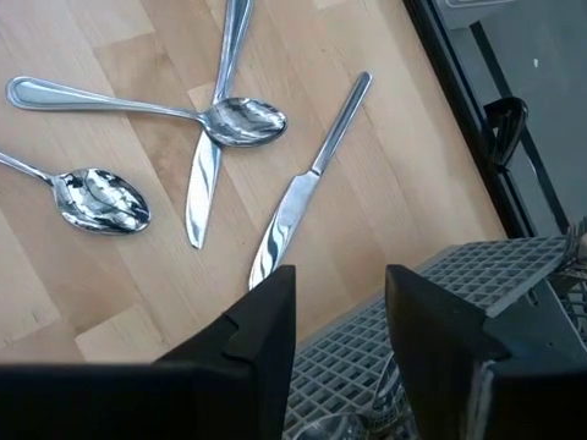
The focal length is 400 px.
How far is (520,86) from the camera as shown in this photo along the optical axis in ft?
5.567

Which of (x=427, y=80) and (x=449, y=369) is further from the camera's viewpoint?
(x=427, y=80)

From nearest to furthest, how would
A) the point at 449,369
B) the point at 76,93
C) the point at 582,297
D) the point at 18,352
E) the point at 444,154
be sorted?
the point at 449,369 < the point at 18,352 < the point at 76,93 < the point at 582,297 < the point at 444,154

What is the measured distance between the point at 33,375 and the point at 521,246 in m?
0.325

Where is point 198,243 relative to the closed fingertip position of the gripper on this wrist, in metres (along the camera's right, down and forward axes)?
(-0.082, -0.001, 0.180)

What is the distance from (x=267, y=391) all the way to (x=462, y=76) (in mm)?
403

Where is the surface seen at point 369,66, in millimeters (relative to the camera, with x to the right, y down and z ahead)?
(71, -142, 363)

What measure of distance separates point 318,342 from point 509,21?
1954 mm

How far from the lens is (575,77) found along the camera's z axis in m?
1.852

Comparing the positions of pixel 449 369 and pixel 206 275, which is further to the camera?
pixel 206 275

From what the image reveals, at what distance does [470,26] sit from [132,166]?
1.758m

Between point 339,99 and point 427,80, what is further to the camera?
point 427,80

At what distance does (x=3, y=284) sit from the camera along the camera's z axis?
9.57 inches

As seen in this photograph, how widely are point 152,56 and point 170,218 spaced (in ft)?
0.390

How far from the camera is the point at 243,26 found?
0.317 metres

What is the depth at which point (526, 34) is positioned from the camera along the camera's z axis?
1.748m

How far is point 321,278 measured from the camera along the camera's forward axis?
1.062 feet

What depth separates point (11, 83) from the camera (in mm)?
254

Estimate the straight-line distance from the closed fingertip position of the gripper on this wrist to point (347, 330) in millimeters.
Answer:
202

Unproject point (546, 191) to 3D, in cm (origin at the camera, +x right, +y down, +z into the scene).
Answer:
(110.4, -12.6, 169.2)

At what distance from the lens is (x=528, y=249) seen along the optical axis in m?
0.278

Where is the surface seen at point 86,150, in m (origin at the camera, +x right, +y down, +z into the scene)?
(-0.138, -0.046, 0.268)

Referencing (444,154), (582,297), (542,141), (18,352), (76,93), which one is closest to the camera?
(18,352)

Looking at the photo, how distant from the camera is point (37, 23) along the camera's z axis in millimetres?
264

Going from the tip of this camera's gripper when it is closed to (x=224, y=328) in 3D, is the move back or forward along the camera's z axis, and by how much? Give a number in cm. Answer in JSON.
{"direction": "back", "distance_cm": 3.9}

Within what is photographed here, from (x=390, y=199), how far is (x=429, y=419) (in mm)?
290

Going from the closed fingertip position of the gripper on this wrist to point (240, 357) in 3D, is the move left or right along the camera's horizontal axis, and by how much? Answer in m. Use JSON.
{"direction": "left", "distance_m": 0.022}
